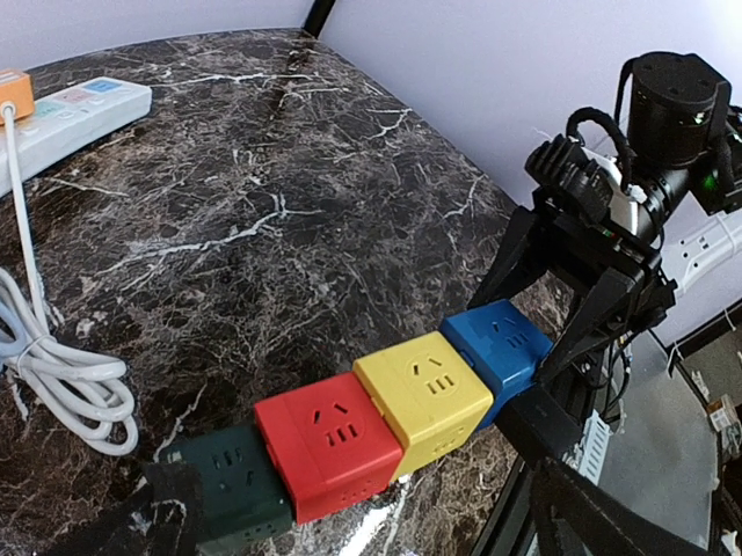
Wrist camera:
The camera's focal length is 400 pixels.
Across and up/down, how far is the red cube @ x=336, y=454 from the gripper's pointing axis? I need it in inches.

0.6 in to the left; 2.2 in down

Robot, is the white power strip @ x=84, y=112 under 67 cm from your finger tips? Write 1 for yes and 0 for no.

1

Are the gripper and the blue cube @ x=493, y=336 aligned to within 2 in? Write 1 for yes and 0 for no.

0

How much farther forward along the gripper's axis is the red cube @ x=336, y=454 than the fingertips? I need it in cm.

6.1 cm

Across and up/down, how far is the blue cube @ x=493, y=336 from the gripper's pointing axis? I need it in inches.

3.0 in to the right; 1.4 in down

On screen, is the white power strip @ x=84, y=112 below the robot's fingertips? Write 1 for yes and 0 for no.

0

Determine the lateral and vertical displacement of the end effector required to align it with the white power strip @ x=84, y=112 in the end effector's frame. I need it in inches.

9.4 in to the left; 4.4 in up

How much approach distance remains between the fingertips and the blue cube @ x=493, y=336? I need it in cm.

13.1 cm

